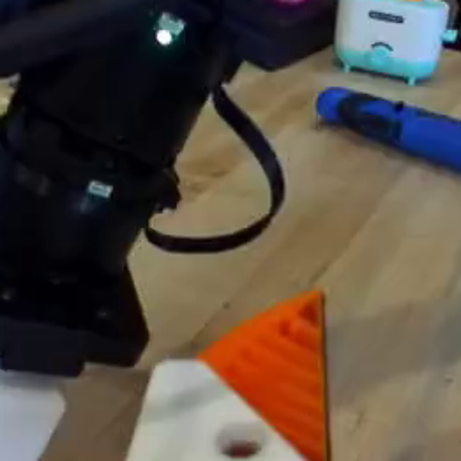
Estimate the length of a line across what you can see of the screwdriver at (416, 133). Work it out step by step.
Real size ~ 4.5 cm
Opposite edges: (409, 155), (424, 110)
Size in pixels = sqrt((424 - 409)**2 + (155 - 110)**2) = 47 px
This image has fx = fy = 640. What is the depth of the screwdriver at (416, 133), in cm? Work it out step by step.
Distance from the camera = focal length * real size / size in pixels = 640 * 4.5 / 47 = 61.3 cm
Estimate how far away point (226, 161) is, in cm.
59.6
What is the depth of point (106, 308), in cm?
22.3
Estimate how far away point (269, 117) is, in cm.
68.5
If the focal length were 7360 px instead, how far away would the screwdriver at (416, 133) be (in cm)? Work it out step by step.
Distance from the camera = focal length * real size / size in pixels = 7360 * 4.5 / 47 = 704.7 cm
